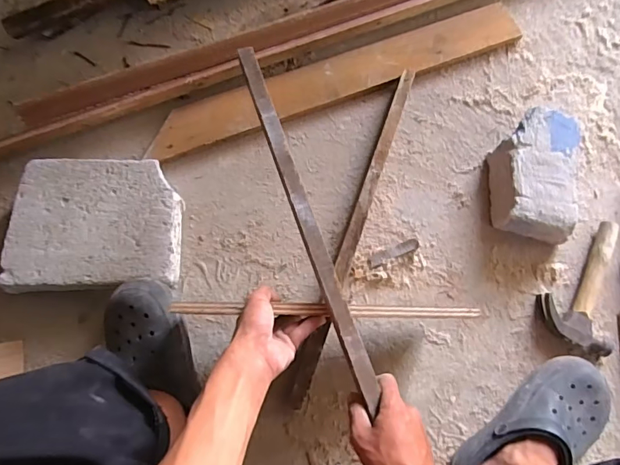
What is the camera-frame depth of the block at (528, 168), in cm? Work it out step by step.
Edge pixels: (534, 107), (534, 238)
Real size parallel to the image plane ≈ 22.2 cm
Apparent size = 238 − 107 = 131 px
Focal length ≈ 450 px
Distance = focal length × real size ÷ apparent size = 450 × 22.2 ÷ 131 = 76.3 cm
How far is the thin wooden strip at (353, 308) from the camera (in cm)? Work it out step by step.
Edge pixels: (170, 306), (482, 312)
Real size parallel to the image plane ≈ 38.6 cm
Apparent size = √((482 − 170)² + (312 − 306)²) = 312 px
Distance = focal length × real size ÷ apparent size = 450 × 38.6 ÷ 312 = 55.7 cm
